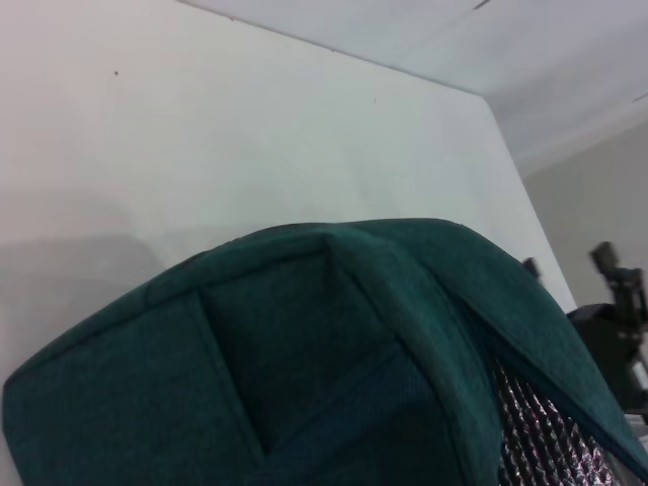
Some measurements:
Could you figure out which of the spot at (333,35) and the spot at (85,234) is farther away?
=> The spot at (333,35)
Which of the spot at (30,467) or the spot at (408,183) is the shorter distance from the camera?
=> The spot at (30,467)
How long would a straight line from the spot at (85,234) to the spot at (527,206) be?
=> 25.3 inches
